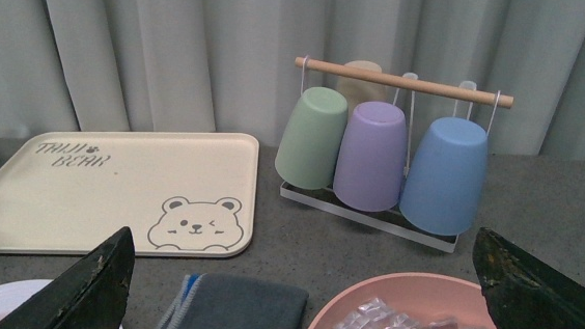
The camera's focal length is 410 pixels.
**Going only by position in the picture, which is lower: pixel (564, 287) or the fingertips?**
pixel (564, 287)

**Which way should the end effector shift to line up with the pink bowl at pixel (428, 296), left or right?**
right

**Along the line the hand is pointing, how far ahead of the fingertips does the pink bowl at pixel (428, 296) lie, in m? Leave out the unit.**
0.147

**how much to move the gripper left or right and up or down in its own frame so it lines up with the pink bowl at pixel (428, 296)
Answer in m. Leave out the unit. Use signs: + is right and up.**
[0.125, -0.198]

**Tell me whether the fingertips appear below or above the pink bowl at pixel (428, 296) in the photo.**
above

